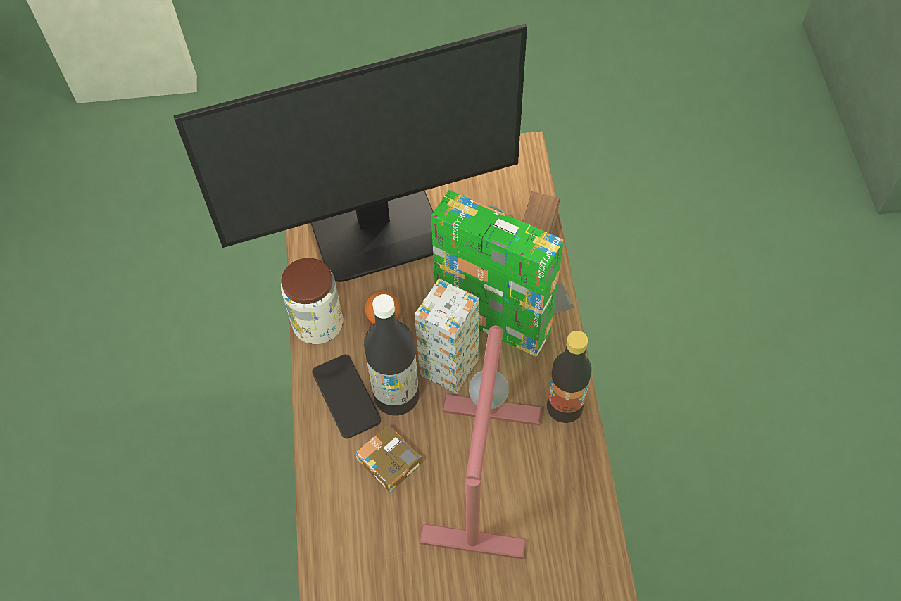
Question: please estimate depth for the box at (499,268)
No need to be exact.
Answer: Looks like 1.6 metres.

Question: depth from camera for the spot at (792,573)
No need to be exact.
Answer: I'd say 2.2 metres.

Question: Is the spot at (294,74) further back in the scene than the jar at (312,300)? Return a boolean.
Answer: True

